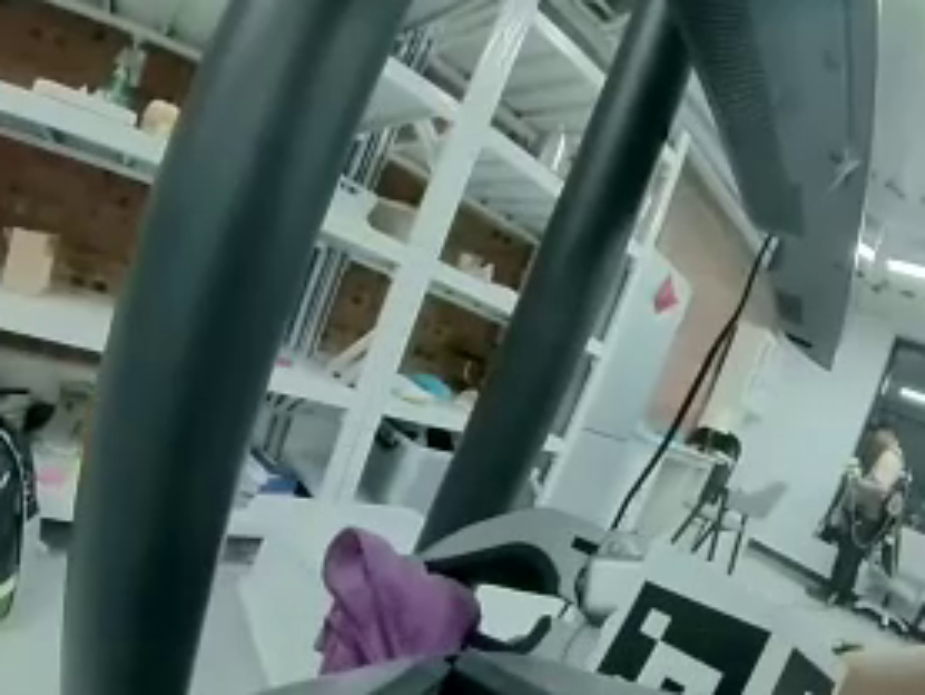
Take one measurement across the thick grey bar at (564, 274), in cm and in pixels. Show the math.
Real size ≈ 4.7 cm
Edges: (534, 262), (608, 293)
Apparent size = √((608 − 534)² + (293 − 262)²) = 80 px
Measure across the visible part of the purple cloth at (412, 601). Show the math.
Real size ≈ 6.9 cm
Edges: (332, 601), (475, 601)
Apparent size = 475 − 332 = 143 px
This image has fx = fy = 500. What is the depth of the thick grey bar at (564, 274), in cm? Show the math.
Depth = focal length × real size / apparent size = 500 × 4.7 / 80 = 29.4 cm
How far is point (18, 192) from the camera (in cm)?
120.8
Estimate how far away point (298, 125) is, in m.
0.118
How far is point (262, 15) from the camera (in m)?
0.107
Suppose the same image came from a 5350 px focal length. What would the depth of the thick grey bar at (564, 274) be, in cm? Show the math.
Depth = focal length × real size / apparent size = 5350 × 4.7 / 80 = 314.3 cm
